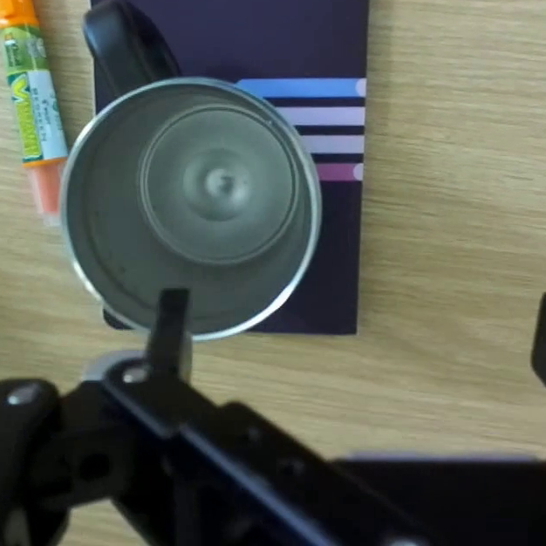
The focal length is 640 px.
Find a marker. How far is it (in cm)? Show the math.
Location: (17, 23)
Opposite edges: (11, 92), (53, 84)
Apparent span = √((53 − 11)² + (92 − 84)²) = 43 px
True span ≈ 2.0 cm
Depth = focal length × true span ÷ apparent span = 640 × 2.0 ÷ 43 = 29.8 cm
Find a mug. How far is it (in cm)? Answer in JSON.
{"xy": [192, 194], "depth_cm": 28.0}
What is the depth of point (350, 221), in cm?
32.2
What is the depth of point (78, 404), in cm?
11.5
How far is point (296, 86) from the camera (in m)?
0.309
